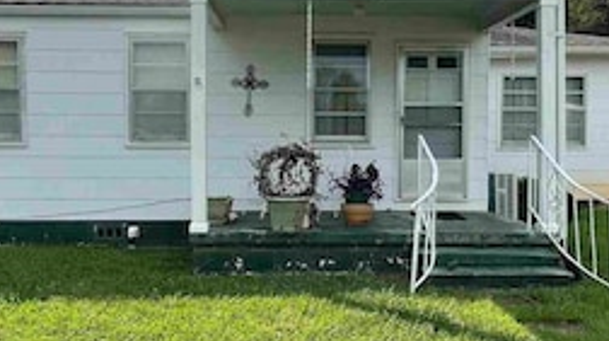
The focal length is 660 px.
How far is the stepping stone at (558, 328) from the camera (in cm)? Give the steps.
Edge pixels: (535, 327), (581, 327)
Real size ≈ 35.2 cm
Apparent size = 581 - 535 = 46 px
Depth = focal length × real size / apparent size = 660 × 35.2 / 46 = 505.0 cm
